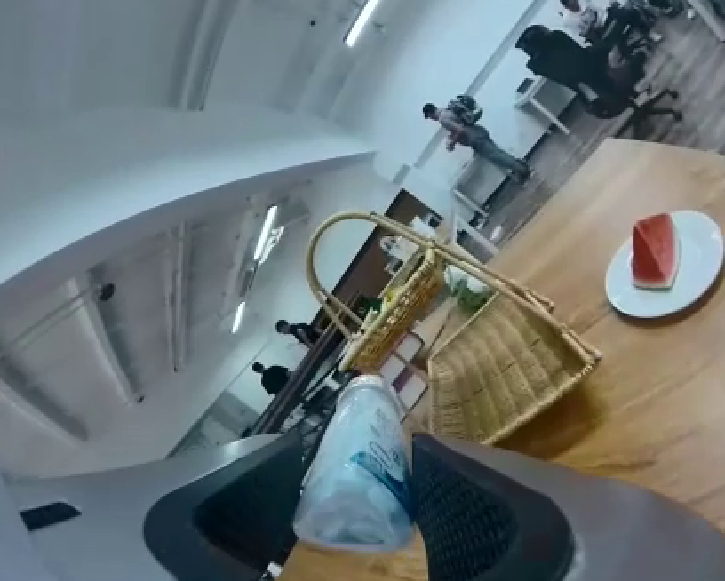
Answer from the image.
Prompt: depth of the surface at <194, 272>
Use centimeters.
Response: The surface at <194, 272> appears at a camera distance of 427.0 cm.

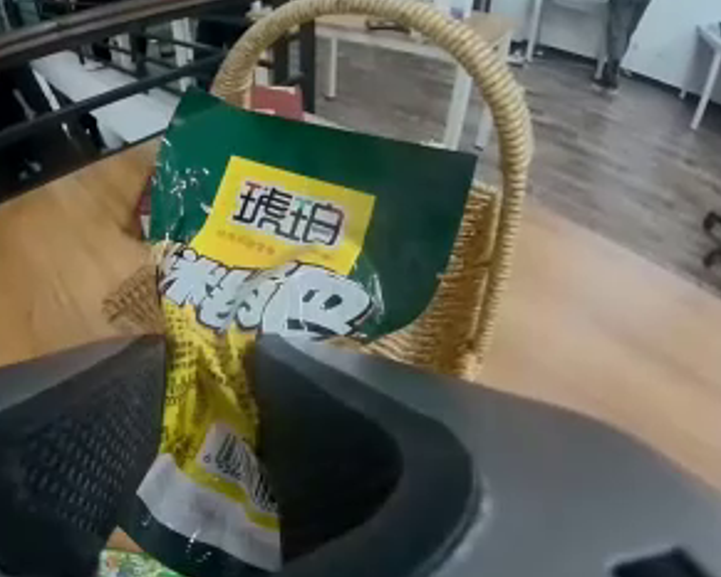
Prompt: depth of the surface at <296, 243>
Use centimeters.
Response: The surface at <296, 243> appears at a camera distance of 12.4 cm.

